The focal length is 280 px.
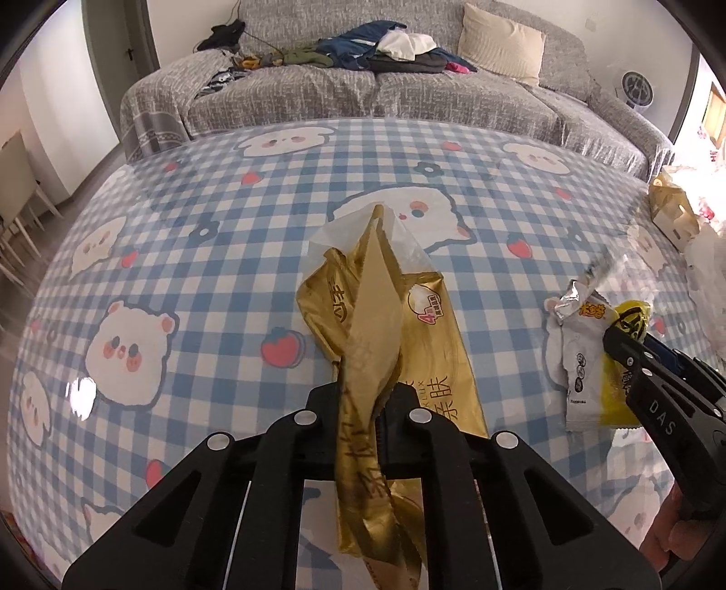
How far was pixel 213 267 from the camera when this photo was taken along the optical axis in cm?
18.4

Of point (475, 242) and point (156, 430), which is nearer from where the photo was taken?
point (156, 430)

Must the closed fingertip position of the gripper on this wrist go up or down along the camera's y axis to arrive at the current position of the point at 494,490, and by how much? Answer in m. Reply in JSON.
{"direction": "down", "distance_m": 0.017}

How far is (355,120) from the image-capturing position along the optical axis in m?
0.32

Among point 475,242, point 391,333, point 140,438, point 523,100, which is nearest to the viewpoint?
point 391,333

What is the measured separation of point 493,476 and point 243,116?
3.145 feet

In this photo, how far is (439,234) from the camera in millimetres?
199

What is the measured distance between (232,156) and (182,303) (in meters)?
0.20

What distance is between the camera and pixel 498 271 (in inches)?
7.15

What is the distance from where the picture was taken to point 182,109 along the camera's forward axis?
24.07 inches

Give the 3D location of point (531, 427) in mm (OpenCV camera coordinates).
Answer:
(97, 73, 124)

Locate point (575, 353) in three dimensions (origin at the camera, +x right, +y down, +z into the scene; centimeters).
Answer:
(13.6, 3.5, 13.6)

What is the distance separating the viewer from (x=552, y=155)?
0.983ft

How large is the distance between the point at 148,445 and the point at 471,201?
0.31 metres

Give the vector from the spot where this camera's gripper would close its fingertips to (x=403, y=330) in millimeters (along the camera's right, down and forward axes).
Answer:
(23, -18, 13)

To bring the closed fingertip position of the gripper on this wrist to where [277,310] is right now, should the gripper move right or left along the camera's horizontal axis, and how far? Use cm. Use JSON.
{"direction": "left", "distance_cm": 5.0}

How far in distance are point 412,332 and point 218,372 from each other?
11.2cm

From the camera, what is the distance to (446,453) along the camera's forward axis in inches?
2.41

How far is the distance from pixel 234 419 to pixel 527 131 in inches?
41.99

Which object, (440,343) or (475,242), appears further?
(475,242)

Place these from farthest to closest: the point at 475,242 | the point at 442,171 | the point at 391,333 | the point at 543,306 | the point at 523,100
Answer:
the point at 523,100 → the point at 442,171 → the point at 475,242 → the point at 543,306 → the point at 391,333

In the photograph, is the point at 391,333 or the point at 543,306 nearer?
the point at 391,333

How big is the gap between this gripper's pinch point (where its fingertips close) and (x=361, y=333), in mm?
45

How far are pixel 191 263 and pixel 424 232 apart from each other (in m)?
0.18

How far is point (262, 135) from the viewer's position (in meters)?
0.30

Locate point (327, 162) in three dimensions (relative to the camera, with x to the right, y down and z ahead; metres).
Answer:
(-0.032, -0.134, 0.254)

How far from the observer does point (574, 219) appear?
221 mm
